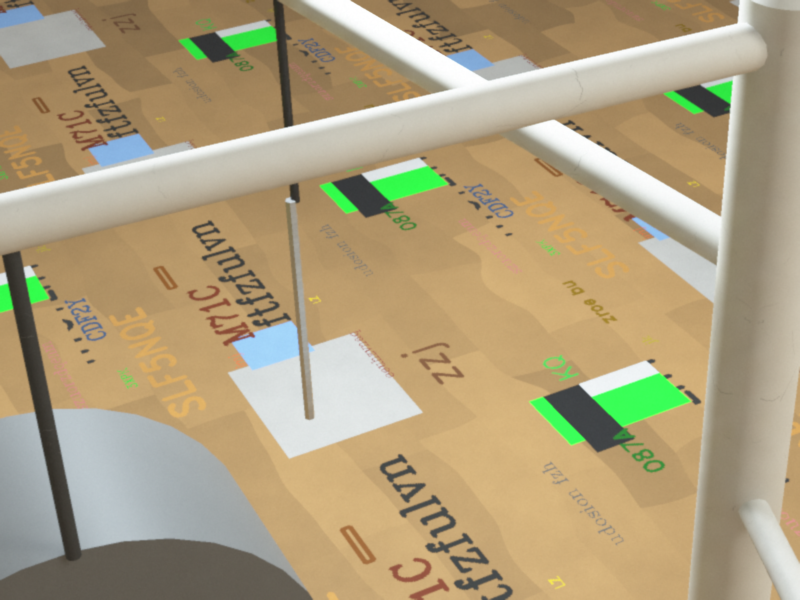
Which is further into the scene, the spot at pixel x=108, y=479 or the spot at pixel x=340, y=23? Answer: the spot at pixel x=340, y=23
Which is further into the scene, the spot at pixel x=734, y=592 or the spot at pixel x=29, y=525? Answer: the spot at pixel x=734, y=592
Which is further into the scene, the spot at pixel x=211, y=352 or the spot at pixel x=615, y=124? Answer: the spot at pixel x=615, y=124
